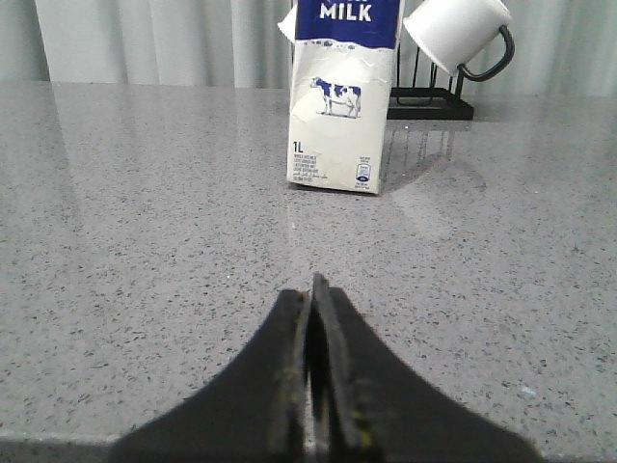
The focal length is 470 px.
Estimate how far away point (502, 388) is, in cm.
19.6
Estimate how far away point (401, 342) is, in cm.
22.0
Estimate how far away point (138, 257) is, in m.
0.29
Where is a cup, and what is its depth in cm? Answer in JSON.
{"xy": [450, 29], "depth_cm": 52.0}
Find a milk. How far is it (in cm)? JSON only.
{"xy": [345, 39], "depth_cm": 32.6}
